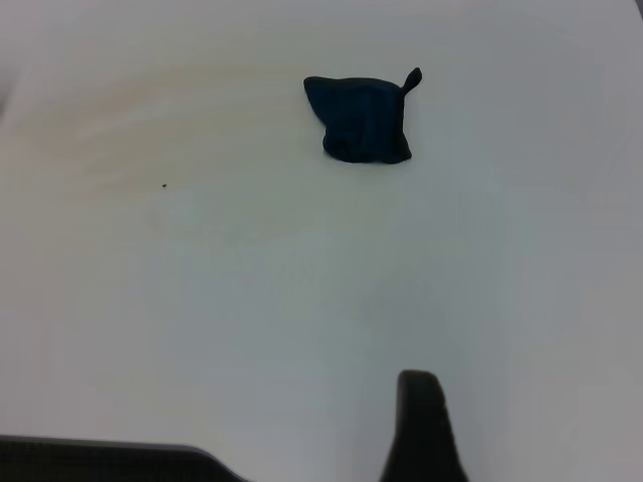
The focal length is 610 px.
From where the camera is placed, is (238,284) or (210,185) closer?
(238,284)

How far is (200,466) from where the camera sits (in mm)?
450

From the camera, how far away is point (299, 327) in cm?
51.0

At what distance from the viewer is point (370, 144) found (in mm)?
612

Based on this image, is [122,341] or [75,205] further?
[75,205]

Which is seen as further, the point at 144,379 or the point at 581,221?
the point at 581,221

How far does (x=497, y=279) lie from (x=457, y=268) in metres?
0.035

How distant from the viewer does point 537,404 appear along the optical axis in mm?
476

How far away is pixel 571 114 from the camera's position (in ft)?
2.099

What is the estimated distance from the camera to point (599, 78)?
0.669 m

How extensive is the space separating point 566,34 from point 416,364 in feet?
1.479

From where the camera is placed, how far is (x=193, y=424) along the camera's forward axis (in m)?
0.467

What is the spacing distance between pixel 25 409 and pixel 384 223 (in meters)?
0.335

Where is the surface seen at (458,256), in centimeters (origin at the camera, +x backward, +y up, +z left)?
(-54.8, -0.9, -12.8)

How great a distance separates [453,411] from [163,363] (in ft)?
0.760

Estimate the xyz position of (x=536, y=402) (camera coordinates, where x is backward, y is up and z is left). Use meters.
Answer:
(-0.476, -0.121, -0.170)

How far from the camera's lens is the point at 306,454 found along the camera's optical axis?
0.455m
